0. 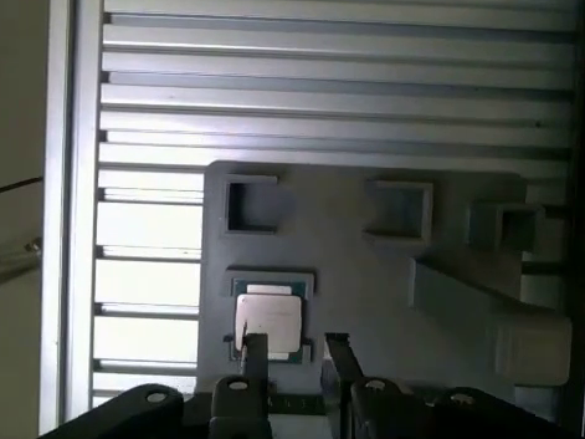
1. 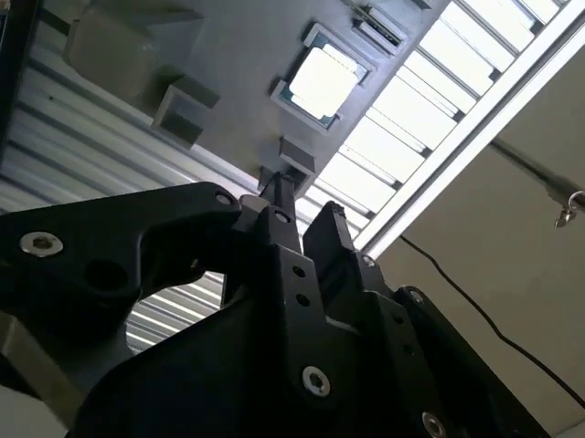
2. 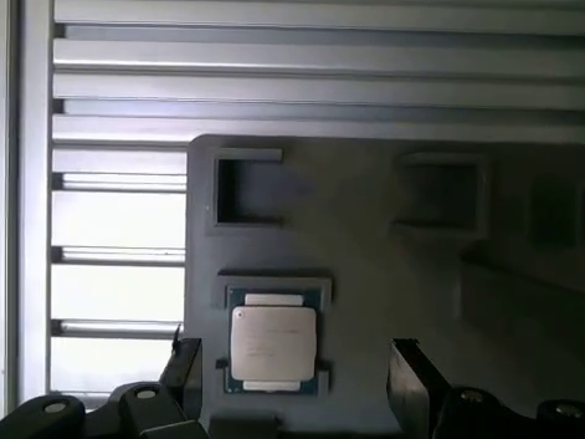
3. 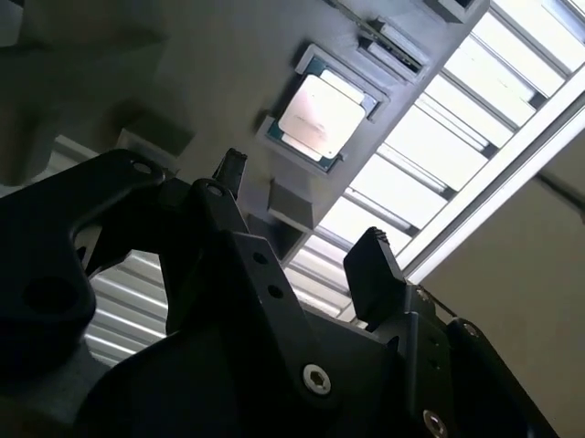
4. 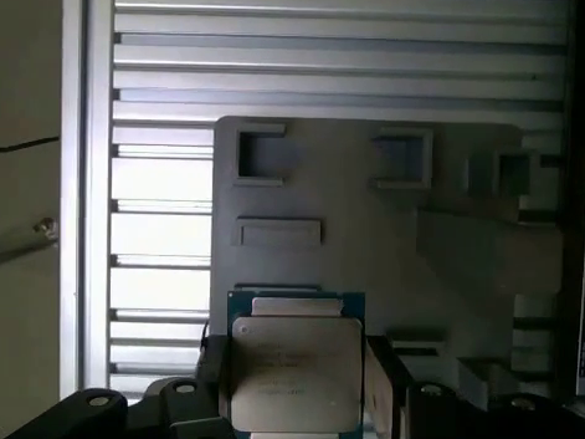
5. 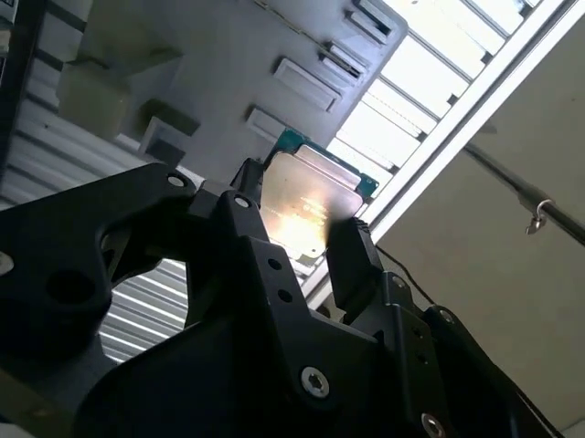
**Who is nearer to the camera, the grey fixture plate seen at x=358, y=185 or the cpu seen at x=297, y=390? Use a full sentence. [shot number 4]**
Out of the grey fixture plate seen at x=358, y=185 and the cpu seen at x=297, y=390, closest to the camera is the cpu.

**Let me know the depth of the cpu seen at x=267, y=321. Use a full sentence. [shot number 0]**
Along the camera's viewing axis, the cpu seen at x=267, y=321 is 31.7 cm out.

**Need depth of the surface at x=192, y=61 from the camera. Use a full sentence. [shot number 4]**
In camera coordinates, the surface at x=192, y=61 has a depth of 33.9 cm.

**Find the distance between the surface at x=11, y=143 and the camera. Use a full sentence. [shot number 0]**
The surface at x=11, y=143 is at a depth of 110.2 cm.

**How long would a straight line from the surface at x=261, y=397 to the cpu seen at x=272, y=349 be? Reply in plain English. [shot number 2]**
Straight-line distance, the surface at x=261, y=397 to the cpu seen at x=272, y=349: 3.4 cm.

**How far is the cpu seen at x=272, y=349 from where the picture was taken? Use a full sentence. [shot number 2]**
Measured from the camera, the cpu seen at x=272, y=349 is 24.4 cm away.

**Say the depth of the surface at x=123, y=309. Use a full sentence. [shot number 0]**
Looking through the camera, the surface at x=123, y=309 is about 33.4 cm away.

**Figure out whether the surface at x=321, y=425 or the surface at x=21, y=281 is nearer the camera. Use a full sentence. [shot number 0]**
Of the surface at x=21, y=281 and the surface at x=321, y=425, the shallower in depth is the surface at x=321, y=425.

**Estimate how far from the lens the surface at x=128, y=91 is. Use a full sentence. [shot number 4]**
The range from the camera to the surface at x=128, y=91 is 33.9 cm.

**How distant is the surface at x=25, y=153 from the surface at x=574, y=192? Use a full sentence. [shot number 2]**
Going straight from the surface at x=574, y=192 to the surface at x=25, y=153 covers 27.7 cm.

